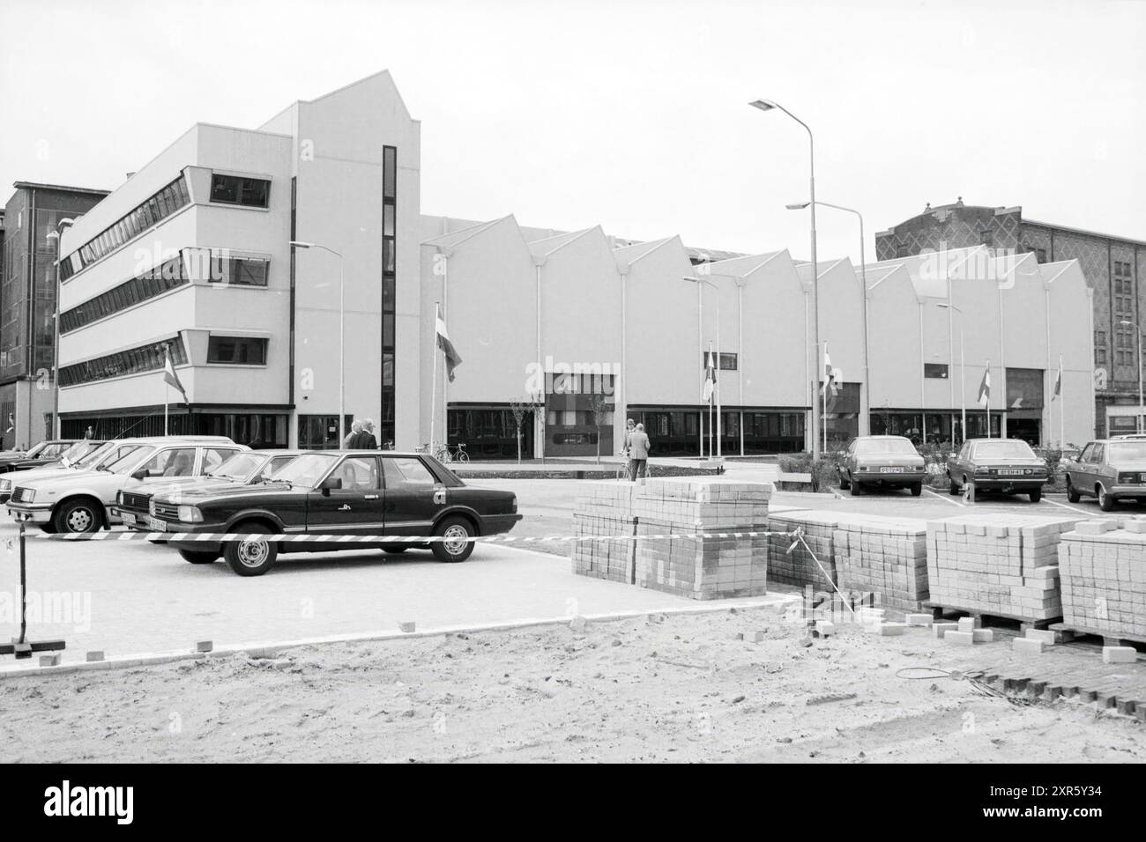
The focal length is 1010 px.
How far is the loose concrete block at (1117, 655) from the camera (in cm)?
722.7
